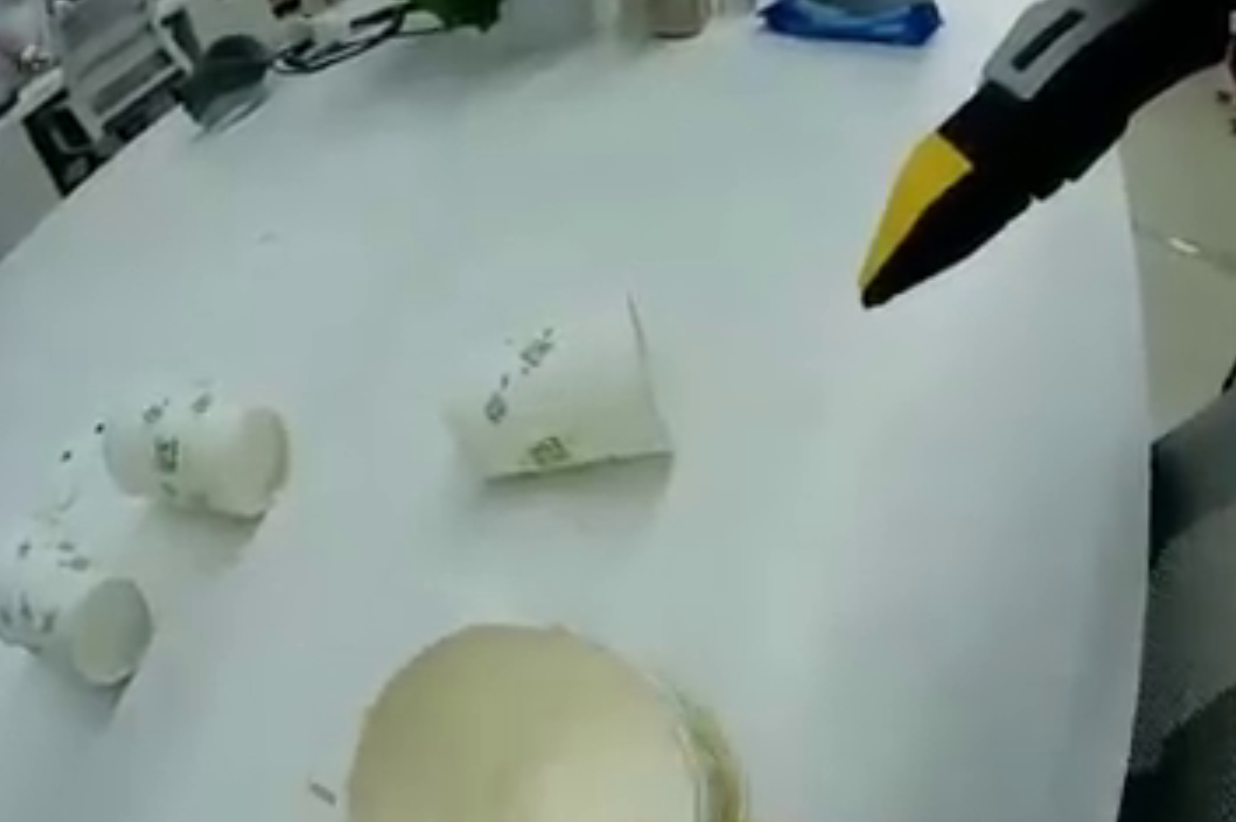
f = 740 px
<question>For a two-finger grasp, how wide is the white paper cup @ (x=558, y=400) in centimetres? Return JSON.</question>
<answer>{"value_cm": 5.9}</answer>
<question>How far is the white paper cup @ (x=558, y=400) from where the picture was taken in centimetres? Return JSON.</question>
<answer>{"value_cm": 28.8}</answer>
